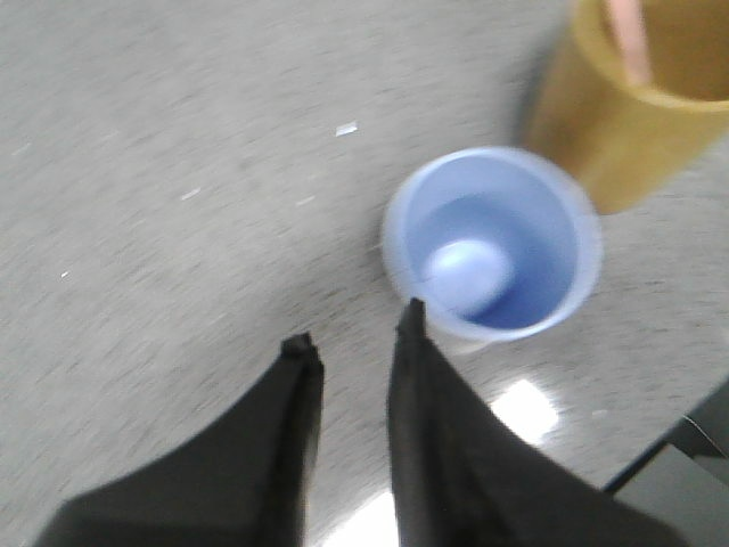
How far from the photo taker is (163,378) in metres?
0.33

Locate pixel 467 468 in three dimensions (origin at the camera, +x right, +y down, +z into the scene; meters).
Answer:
(0.013, 0.028, 0.071)

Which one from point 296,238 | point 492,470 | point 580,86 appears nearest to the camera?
point 492,470

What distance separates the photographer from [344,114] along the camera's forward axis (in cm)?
35.1

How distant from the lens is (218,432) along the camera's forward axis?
7.9 cm

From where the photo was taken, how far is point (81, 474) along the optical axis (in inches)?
12.50

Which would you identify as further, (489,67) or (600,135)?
(489,67)

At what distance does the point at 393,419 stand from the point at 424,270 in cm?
20.5

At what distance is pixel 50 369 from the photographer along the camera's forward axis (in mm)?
333

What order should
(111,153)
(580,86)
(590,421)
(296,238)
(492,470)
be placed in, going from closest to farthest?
(492,470) < (580,86) < (590,421) < (296,238) < (111,153)

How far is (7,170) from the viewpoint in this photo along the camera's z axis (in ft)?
1.20

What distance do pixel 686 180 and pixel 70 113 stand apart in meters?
0.38

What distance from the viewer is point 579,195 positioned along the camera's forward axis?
299 millimetres

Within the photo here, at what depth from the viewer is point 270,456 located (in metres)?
0.07

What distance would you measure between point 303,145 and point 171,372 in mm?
157

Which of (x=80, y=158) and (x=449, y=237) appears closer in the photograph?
(x=449, y=237)

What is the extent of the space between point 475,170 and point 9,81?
0.33m

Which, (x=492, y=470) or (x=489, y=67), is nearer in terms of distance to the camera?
(x=492, y=470)

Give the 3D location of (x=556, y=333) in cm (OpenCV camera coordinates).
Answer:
(10.6, 4.7, 31.0)

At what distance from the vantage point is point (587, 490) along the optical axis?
0.07 m

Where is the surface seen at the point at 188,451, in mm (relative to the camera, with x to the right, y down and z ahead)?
(-23, 27, 73)

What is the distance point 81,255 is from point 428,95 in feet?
0.78

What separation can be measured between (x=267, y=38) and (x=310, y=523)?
295 mm
